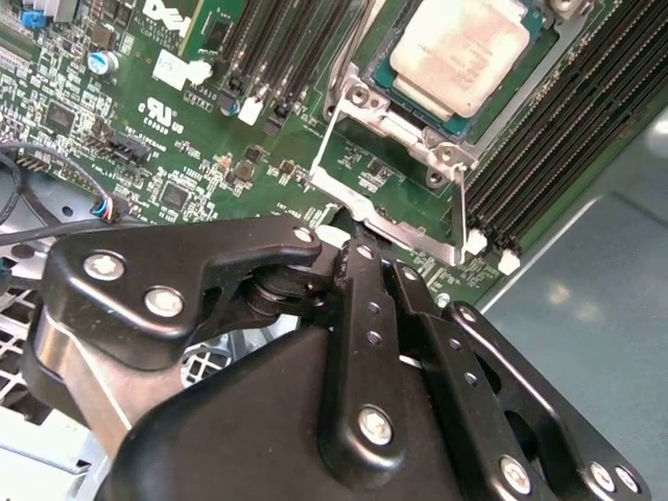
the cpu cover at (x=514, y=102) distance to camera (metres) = 0.174
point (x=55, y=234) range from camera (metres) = 0.191
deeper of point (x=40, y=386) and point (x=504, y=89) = point (x=504, y=89)
